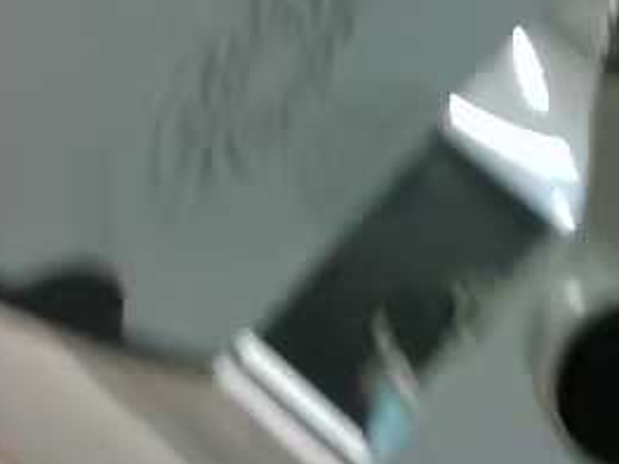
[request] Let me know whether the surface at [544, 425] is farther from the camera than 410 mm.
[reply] Yes.
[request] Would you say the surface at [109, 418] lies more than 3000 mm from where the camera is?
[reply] Yes.
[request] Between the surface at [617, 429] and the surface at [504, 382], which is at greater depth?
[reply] The surface at [504, 382].
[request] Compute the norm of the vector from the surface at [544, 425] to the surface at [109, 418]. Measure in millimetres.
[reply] 3747 mm.
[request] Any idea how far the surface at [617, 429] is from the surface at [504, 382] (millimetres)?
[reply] 353 mm.
